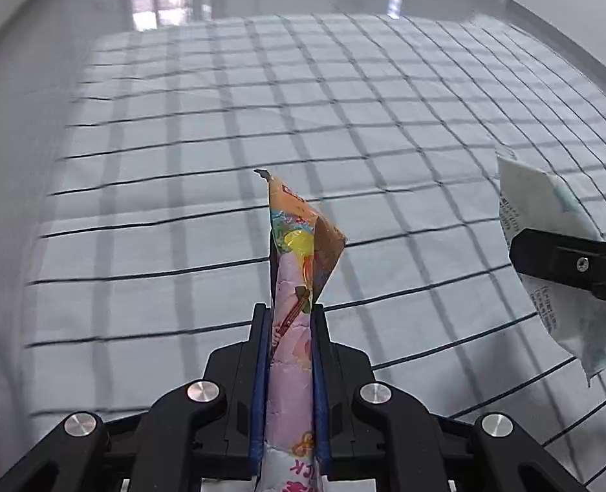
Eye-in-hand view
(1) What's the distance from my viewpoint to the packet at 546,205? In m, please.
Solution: 0.137 m.
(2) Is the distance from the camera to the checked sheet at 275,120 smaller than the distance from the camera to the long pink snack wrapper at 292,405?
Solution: No.
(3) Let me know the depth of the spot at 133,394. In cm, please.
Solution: 17.0 cm.
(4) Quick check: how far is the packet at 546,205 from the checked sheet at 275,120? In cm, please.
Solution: 22.5 cm.
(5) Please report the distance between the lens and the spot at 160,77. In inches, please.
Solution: 13.3 in.
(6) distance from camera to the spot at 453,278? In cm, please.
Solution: 23.1 cm.
